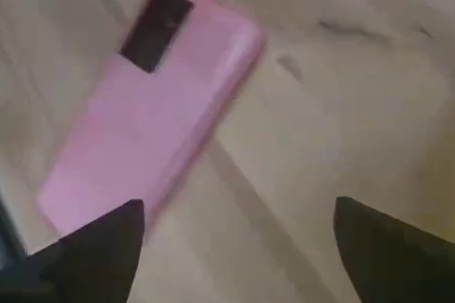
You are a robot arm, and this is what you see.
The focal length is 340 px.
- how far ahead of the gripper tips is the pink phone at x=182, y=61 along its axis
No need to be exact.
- about 7 centimetres
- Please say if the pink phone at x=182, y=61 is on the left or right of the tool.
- left
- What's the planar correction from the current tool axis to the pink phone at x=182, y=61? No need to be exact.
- 2 centimetres to the left, 4 centimetres up
